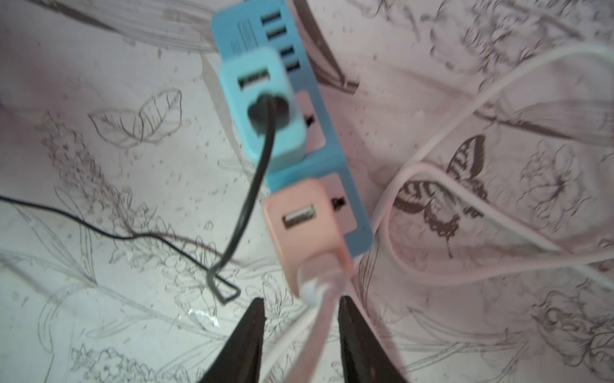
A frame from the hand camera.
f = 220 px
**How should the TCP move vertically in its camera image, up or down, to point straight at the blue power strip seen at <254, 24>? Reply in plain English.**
Up, toward the blue power strip seen at <254, 24>.

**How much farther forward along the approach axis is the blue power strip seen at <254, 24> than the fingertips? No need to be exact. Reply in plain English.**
9 centimetres or so.

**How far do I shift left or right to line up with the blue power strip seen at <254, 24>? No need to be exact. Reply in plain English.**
That's 3 centimetres left.

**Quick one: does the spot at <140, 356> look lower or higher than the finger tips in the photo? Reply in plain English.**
The spot at <140, 356> is lower in the photo.

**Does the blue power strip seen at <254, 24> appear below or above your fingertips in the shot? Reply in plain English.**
In the shot, the blue power strip seen at <254, 24> is above the fingertips.

